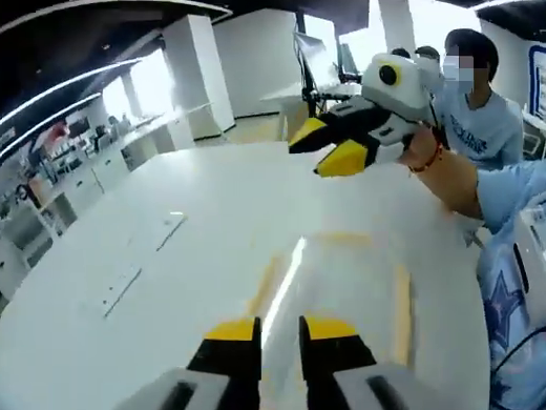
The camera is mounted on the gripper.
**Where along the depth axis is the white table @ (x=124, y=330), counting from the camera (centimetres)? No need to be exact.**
24 centimeters

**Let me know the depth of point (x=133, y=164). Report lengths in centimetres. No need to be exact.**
313 centimeters

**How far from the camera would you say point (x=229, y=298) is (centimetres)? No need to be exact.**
28 centimeters

